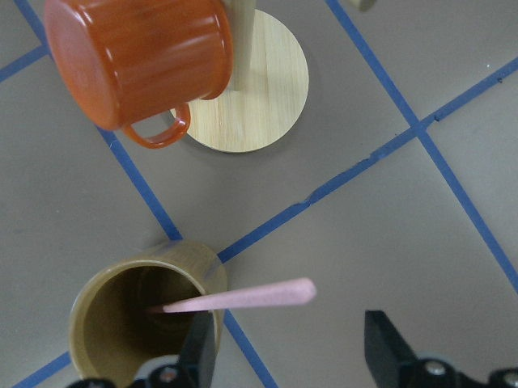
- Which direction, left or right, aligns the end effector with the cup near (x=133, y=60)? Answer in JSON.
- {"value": "left"}
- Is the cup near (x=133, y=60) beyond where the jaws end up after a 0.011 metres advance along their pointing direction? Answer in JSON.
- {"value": true}
